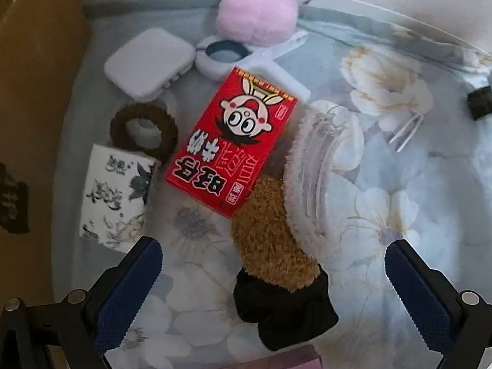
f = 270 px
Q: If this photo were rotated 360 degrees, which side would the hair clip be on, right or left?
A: Right
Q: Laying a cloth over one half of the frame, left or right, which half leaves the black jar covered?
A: Right
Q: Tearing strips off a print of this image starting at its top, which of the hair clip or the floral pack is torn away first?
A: The hair clip
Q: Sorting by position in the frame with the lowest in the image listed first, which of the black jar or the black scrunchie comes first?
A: The black scrunchie
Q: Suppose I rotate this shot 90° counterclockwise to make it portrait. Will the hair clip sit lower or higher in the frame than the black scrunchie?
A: Higher
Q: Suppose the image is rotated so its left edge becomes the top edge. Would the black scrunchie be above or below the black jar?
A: Above
